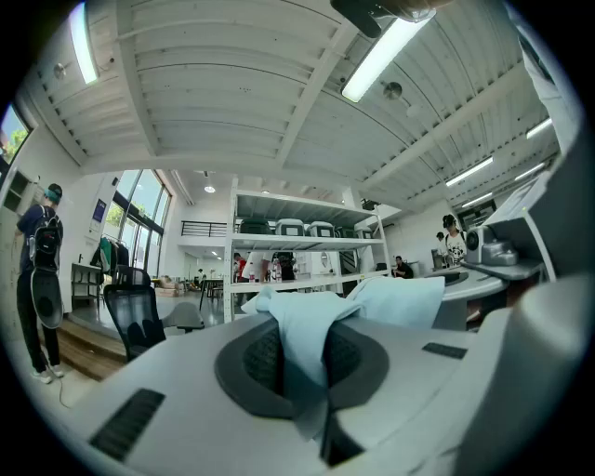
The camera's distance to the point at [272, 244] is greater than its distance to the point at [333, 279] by 0.20 m.
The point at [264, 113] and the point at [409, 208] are 4.68 m apart.
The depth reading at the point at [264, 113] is 1.37 m.
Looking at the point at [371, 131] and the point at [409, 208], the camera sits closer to the point at [371, 131].
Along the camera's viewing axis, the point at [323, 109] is 1.36 m out.
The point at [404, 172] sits 2.45 m from the camera.
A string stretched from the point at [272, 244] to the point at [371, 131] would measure 2.12 m.
